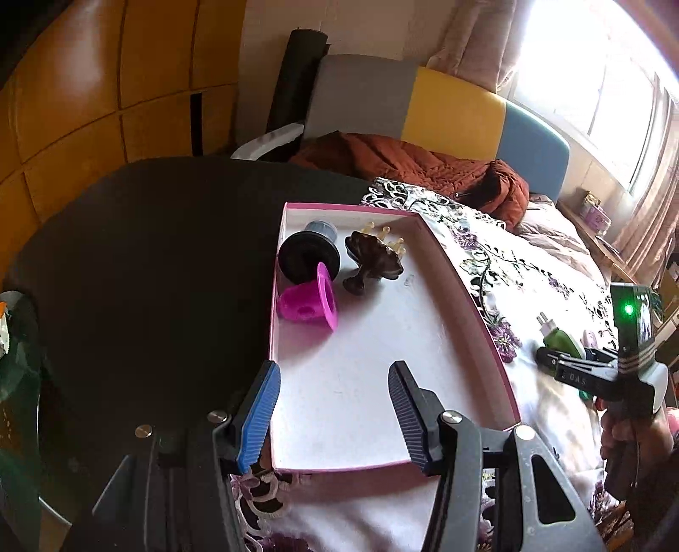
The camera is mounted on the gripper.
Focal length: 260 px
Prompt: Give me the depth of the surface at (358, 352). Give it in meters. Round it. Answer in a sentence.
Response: The distance from the camera to the surface at (358, 352) is 0.22 m.

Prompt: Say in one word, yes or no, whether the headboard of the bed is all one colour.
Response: No

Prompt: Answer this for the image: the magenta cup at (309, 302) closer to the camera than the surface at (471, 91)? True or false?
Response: true

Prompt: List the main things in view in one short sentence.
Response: There is a shallow white tray with a pink rim holding a magenta cup-shaped item, a dark round item and a brown ornate item, along with a dark table, a bed with a rust-coloured cover, a window with curtains, a green bottle and a hand holding a gripper device.

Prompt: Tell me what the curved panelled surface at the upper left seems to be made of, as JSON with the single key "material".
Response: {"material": "wood"}

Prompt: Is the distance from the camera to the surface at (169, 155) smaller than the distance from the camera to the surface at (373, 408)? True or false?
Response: false

